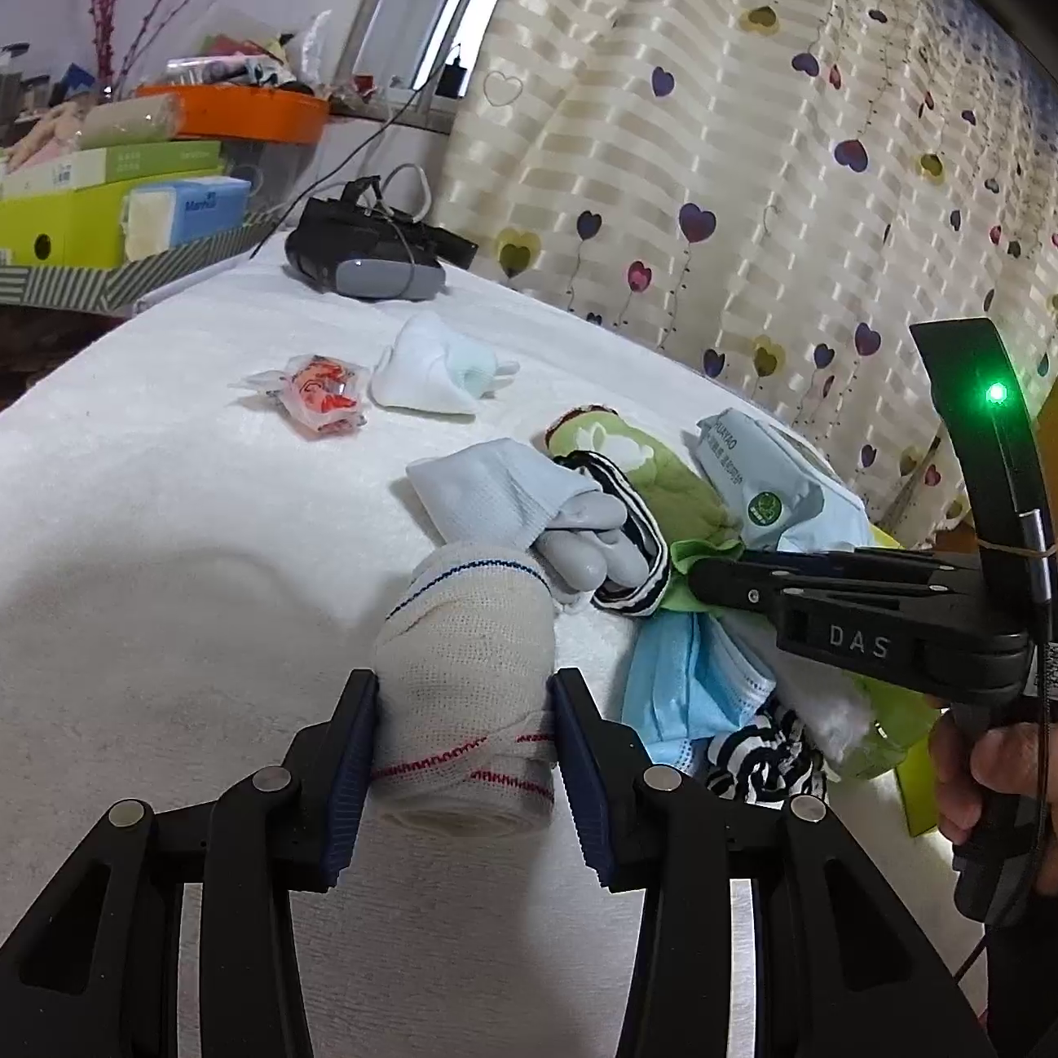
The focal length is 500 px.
Suppose the image is a map with north at the top. Is the wipes pack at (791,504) north of the blue face mask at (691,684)?
A: no
B: yes
B: yes
Seen through the front of a slide of this image, which side holds the blue face mask, right or left?
A: left
B: right
B: right
If a photographer sorted just the wipes pack and the blue face mask into near and far layers, would the wipes pack go in the foreground or the background?
A: the foreground
B: the background
B: the background
